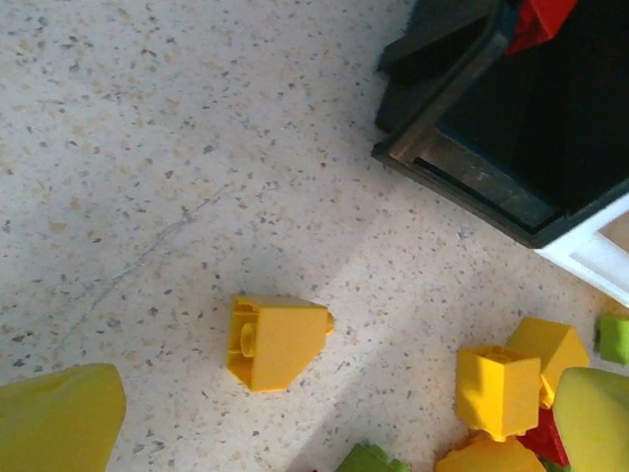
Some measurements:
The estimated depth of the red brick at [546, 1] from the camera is 23.0 centimeters.
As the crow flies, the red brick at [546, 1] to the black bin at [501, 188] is 11.3 centimeters.
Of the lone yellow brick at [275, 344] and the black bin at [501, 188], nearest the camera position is the lone yellow brick.
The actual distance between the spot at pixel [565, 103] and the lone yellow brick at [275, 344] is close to 21.4 centimeters.
